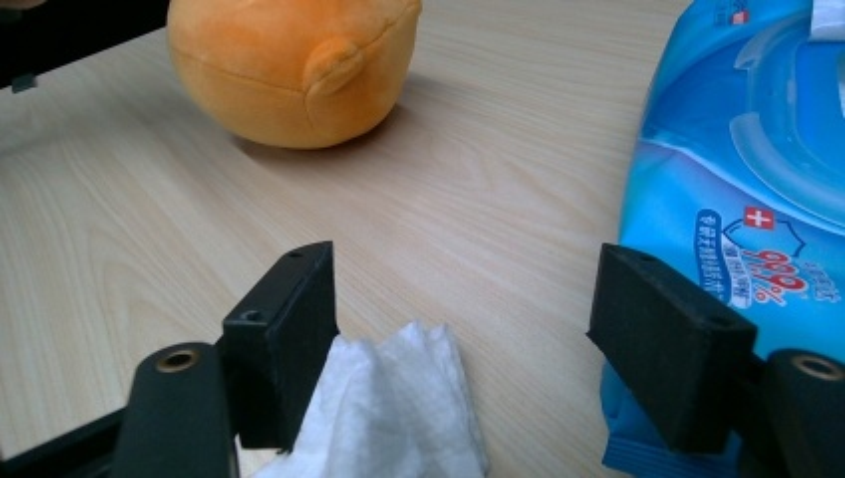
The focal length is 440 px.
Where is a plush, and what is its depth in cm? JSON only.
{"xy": [291, 64], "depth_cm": 21.3}
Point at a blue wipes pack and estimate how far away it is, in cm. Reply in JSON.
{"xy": [734, 204], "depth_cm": 11.6}
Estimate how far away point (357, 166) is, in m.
0.258
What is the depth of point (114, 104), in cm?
38.5
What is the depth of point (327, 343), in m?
0.097
